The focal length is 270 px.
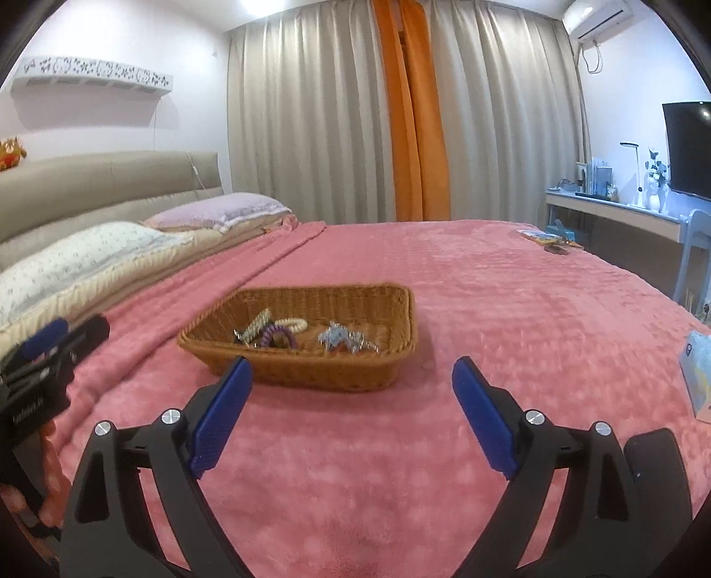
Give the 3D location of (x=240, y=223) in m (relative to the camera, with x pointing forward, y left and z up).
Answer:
(1.015, 0.457, 0.261)

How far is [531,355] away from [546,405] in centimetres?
9.0

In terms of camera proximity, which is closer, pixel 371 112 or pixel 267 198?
pixel 267 198

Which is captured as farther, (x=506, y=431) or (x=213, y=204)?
(x=213, y=204)

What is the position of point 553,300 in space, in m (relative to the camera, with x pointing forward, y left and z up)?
(0.407, -0.367, -0.021)

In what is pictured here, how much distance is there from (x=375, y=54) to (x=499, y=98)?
103.5cm

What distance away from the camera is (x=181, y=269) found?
0.687 metres

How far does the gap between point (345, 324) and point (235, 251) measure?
26.44 inches

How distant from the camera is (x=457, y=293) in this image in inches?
18.85

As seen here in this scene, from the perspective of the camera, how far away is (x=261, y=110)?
1.858 meters

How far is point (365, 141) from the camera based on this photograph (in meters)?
1.835

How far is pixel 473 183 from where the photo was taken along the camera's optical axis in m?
1.842

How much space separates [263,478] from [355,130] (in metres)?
2.139

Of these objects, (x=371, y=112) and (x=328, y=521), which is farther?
(x=371, y=112)

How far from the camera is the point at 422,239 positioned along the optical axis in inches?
38.58

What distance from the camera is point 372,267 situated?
2.261 feet

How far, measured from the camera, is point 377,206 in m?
2.011
